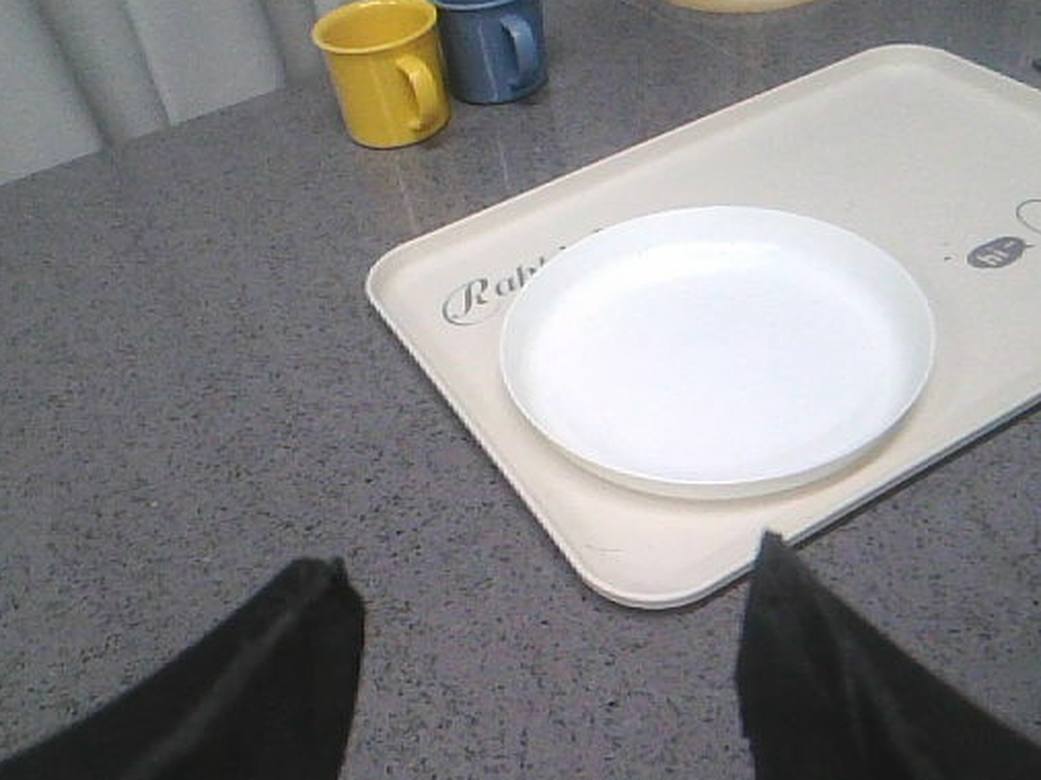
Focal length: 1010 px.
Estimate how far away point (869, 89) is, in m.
0.601
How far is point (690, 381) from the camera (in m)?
0.433
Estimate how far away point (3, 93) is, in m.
0.626
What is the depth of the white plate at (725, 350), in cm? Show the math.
Physical span ≈ 18.1 cm
Opposite edges: (500, 351), (932, 351)
Span in the image = 932 - 500 = 432 px
Distance = focal length × physical span / span in the image = 1010 × 18.1 / 432 = 42.3 cm
